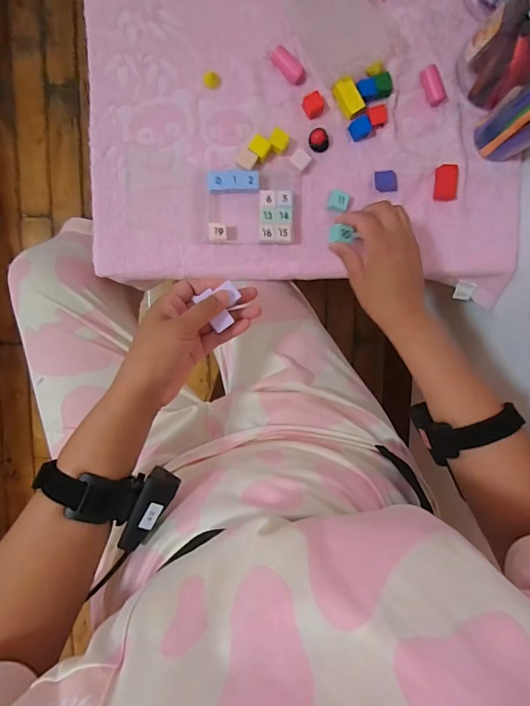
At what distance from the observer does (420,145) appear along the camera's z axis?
53.0cm

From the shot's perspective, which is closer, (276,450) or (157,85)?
(276,450)

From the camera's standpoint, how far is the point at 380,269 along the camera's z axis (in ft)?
1.341

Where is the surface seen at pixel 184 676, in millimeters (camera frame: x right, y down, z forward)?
(-40, 164, 202)

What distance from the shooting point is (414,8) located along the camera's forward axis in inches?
20.50

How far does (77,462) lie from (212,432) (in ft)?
0.664

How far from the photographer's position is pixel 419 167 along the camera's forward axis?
1.739 feet

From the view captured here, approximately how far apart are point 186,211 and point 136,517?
366 millimetres

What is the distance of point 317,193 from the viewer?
0.532m

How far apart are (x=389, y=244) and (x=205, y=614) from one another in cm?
35.2

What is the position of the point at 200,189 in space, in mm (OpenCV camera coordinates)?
(-81, -206, 502)

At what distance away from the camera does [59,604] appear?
12.67 inches

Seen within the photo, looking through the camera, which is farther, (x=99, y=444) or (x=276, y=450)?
(x=276, y=450)

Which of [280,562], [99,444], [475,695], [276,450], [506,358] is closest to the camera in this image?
[475,695]

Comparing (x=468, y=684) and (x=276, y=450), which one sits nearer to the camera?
(x=468, y=684)

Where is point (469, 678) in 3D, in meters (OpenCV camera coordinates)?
(0.091, 0.145, 0.178)

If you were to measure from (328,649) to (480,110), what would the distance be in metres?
0.624

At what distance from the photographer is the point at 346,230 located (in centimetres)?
45.5

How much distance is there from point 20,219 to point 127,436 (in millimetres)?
932

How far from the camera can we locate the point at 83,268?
1.816 ft

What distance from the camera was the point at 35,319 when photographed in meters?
0.511

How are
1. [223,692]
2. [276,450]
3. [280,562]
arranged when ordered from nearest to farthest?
[223,692], [280,562], [276,450]

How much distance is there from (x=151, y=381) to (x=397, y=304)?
25.3cm
